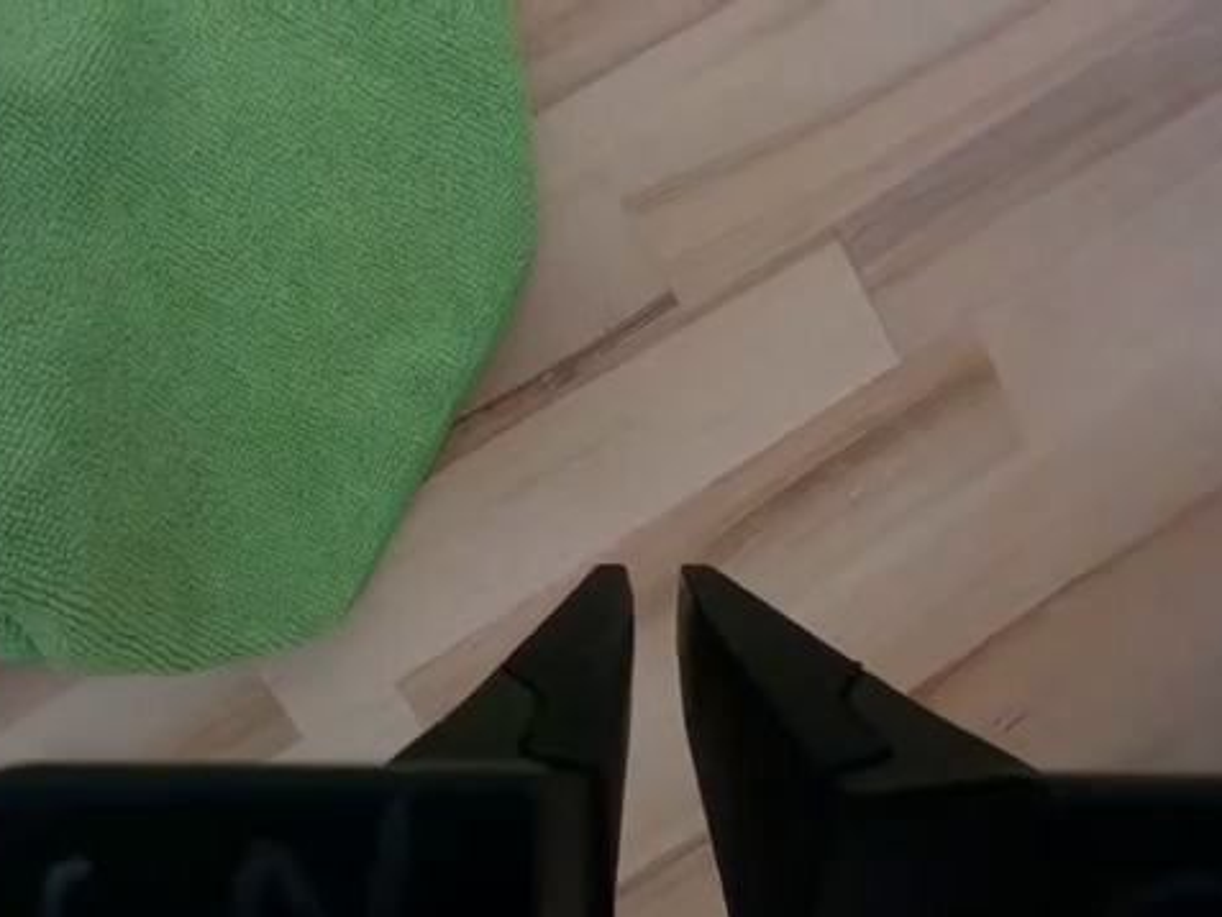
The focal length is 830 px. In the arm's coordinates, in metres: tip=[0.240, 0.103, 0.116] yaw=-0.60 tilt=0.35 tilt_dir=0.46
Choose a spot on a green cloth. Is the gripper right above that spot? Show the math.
Green cloth: at (119, 283)
Going straight down, the gripper lands at: (543, 514)
Error right in the picture ≈ -0.105 m
Error up in the picture ≈ 0.060 m
Picture right, in the arm's axes = (cos(yaw), sin(yaw)) = (cos(-0.60), sin(-0.60)) = (0.825, -0.565)
Picture up, in the arm's axes = (-sin(yaw), cos(yaw)) = (0.565, 0.825)
Move = error right × picture right + error up × picture up = -0.105 × (0.825, -0.565) + 0.060 × (0.565, 0.825) = (-0.053, 0.109) m
Goal = tip + move = (0.240, 0.103) + (-0.053, 0.109) = (0.187, 0.212) m
Length of the move = √((-0.053)² + 0.109²) = 0.121 m
Lined up (within 0.02 m)? 0.121 ≥ 0.02, so no
